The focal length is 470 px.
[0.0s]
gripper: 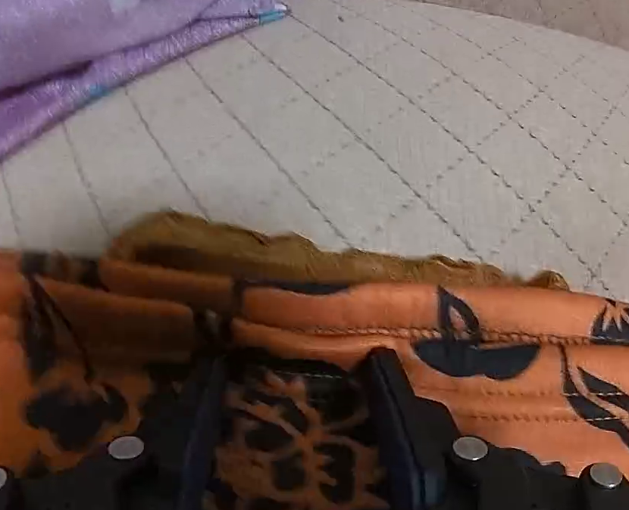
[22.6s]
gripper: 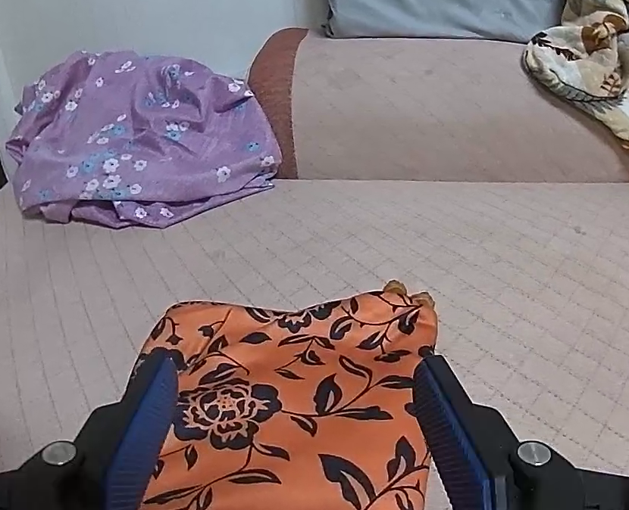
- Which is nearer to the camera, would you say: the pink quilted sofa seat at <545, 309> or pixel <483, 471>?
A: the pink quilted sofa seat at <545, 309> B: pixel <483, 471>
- B
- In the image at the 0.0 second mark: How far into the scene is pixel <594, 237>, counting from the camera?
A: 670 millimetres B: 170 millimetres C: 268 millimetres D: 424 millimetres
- B
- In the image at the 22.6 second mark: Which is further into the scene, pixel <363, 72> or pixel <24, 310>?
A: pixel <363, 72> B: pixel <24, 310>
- A
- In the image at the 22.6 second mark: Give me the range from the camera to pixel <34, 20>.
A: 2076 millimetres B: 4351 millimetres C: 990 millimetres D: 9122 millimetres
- C
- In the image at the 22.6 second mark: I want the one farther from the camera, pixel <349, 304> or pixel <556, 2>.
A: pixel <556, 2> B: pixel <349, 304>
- A
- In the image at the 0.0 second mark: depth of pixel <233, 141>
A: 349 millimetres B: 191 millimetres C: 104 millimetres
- B
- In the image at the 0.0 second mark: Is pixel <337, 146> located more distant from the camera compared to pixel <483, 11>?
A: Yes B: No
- B
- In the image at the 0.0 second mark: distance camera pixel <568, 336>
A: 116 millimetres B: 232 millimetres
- A
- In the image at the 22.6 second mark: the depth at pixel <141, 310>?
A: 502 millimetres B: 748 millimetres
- A
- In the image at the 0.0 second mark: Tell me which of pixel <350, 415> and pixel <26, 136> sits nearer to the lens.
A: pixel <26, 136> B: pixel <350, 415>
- B
